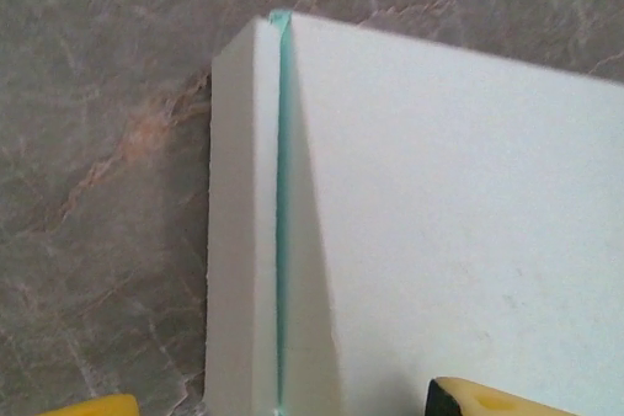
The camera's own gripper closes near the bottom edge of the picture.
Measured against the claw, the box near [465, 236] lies right.
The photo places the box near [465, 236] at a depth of 0.113 m.
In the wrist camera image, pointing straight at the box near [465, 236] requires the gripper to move up.
